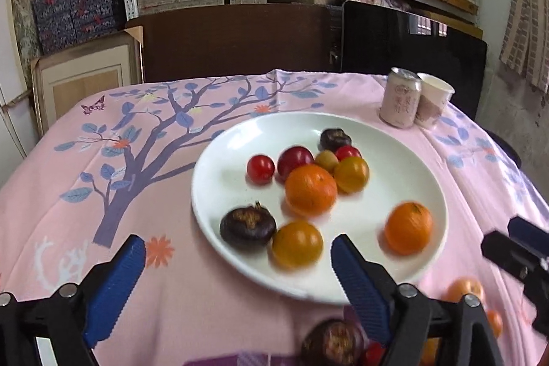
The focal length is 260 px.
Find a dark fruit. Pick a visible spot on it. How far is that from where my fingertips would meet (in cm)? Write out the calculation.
Where the fingertips would meet: pixel (236, 237), depth ~ 13.1 cm
Dark fruit: pixel (249, 227), depth ~ 18.4 cm
Ahead = object depth - fingertip depth = 18.4 - 13.1 = 5.3 cm
Right of the fingertips ~ 0.9 cm
Down from the fingertips ~ 0.7 cm
Total distance = sqrt(ahead**2 + right**2 + down**2) = sqrt(5.3**2 + 0.9**2 + 0.7**2) = 5.4 cm
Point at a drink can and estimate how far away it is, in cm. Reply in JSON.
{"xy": [402, 92], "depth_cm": 32.5}
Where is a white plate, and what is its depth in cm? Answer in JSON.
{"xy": [399, 176], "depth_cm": 25.0}
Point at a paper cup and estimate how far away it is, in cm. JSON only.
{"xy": [436, 92], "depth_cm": 30.7}
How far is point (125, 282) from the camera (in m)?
0.088
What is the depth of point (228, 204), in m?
0.237
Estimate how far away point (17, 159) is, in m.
0.956
